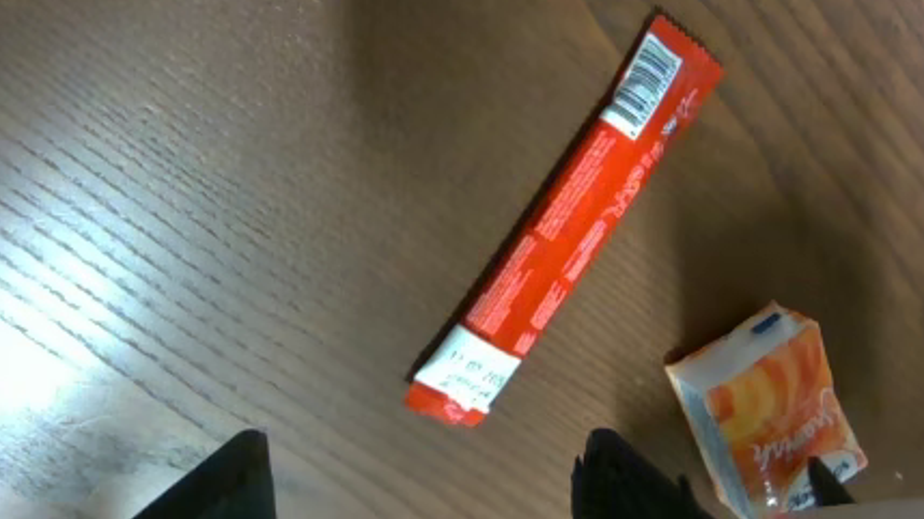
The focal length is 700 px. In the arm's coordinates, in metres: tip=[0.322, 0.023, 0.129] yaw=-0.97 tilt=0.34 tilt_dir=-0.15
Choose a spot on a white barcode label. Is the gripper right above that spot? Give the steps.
White barcode label: at (655, 65)
Spot straight below the gripper: (310, 233)
Error right in the image ≈ 0.113 m
Error up in the image ≈ 0.055 m
Image right, in the arm's axes = (cos(yaw), sin(yaw)) = (cos(-0.97), sin(-0.97)) = (0.565, -0.825)
Image up, in the arm's axes = (-sin(yaw), cos(yaw)) = (0.825, 0.565)
Move = error right * image right + error up * image up = 0.113 * (0.565, -0.825) + 0.055 * (0.825, 0.565) = (0.109, -0.062) m
New position = tip + move = (0.322, 0.023) + (0.109, -0.062) = (0.431, -0.039) m
Length of the move = sqrt(0.109^2 + (-0.062)^2) = 0.125 m
Lined up (within 0.02 m)? 0.125 >= 0.02, so no
